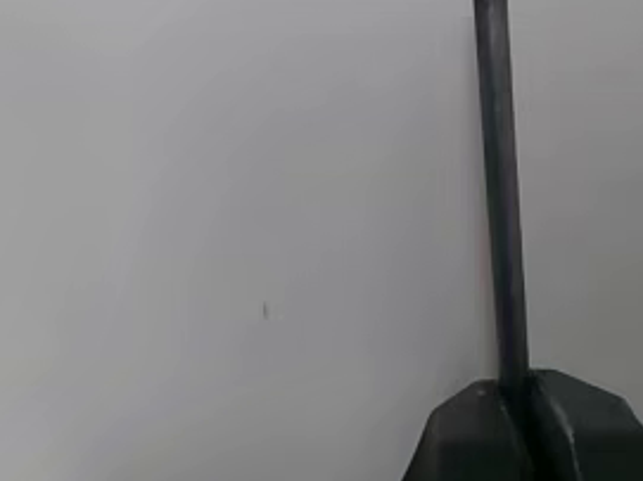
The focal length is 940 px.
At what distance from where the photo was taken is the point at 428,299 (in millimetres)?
100

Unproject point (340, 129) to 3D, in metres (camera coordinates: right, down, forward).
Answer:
(0.002, -0.011, 0.099)

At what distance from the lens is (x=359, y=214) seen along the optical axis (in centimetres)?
10.0

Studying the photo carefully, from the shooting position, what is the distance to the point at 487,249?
100 mm

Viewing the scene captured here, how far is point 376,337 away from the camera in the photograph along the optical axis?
0.100m

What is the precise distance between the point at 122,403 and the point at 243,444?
1.3cm

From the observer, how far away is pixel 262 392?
101 mm

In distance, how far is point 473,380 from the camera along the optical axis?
0.332 feet

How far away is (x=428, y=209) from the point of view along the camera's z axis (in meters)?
0.100

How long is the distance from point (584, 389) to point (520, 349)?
1.9 centimetres

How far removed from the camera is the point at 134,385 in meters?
0.100

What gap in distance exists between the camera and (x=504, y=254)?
100 millimetres

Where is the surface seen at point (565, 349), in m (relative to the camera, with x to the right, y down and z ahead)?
(0.027, 0.012, 0.101)

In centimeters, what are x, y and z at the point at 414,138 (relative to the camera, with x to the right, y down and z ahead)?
(1.0, -1.1, 10.0)

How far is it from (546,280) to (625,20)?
2.9 centimetres
